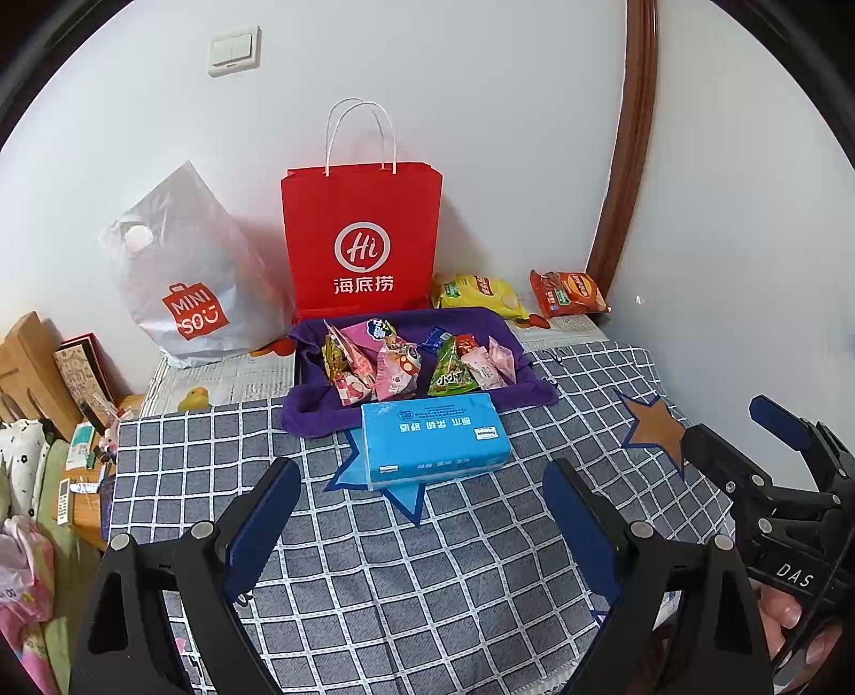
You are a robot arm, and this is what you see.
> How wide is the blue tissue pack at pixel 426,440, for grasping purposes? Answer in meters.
0.093 m.
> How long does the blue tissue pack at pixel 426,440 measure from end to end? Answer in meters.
0.153 m.
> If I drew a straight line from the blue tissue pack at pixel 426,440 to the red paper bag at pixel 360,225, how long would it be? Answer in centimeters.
31.3 cm.
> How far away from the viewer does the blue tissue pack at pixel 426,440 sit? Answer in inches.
13.3 in.
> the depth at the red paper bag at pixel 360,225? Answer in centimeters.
43.7 cm.
